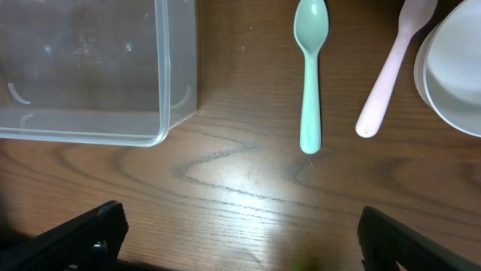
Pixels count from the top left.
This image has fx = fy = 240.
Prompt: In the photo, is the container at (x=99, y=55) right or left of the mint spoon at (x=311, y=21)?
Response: left

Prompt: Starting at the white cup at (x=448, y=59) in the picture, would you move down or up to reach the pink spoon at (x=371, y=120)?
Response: down

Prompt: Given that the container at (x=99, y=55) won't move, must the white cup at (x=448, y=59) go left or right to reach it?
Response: left

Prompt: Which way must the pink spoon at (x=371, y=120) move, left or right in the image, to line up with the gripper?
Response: left

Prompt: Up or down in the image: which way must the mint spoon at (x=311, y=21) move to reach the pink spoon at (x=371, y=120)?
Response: down

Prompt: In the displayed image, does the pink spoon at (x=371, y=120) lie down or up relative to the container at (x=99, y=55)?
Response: down

